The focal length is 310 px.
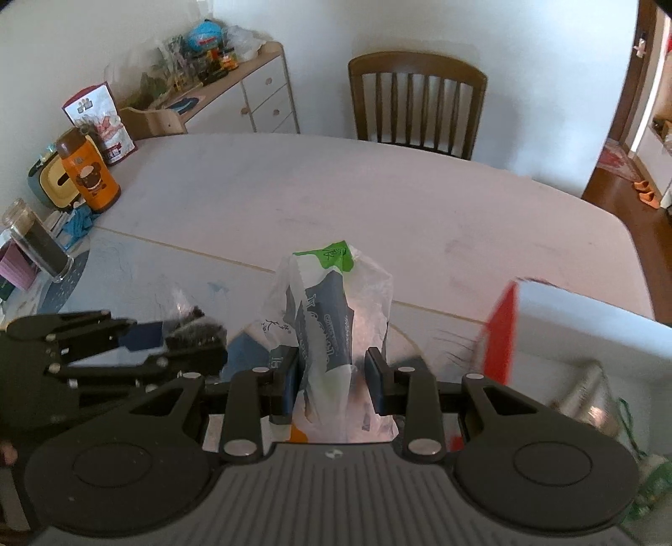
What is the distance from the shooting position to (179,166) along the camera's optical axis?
571 millimetres

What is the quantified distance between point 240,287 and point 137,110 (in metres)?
0.69

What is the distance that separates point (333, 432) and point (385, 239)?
1.018 feet

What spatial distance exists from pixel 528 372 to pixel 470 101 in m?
0.92

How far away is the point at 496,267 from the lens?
353 millimetres

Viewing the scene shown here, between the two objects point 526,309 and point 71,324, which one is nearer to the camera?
point 71,324

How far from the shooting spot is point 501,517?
1.36 inches

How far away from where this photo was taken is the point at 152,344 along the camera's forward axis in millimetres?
201

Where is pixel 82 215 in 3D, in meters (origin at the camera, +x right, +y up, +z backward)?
(-0.519, 0.135, -0.489)

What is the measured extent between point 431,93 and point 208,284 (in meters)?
0.95

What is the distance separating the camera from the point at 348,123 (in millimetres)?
1198

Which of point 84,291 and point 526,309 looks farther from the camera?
point 84,291

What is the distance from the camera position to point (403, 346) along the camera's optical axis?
31.4 cm

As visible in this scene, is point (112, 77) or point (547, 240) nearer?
point (547, 240)

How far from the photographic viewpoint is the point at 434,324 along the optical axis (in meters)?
0.32

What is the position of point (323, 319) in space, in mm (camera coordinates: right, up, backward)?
(-4, -15, -122)

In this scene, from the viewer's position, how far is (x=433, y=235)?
1.288 ft

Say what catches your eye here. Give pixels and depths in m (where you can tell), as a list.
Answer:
- dark bag [193, 328]: 0.193 m
- table [378, 202]: 0.437 m
- snack bag [103, 122]: 0.556 m
- orange bottle [90, 177]: 0.464 m
- wooden chair [420, 101]: 0.931 m
- dark jar [38, 244]
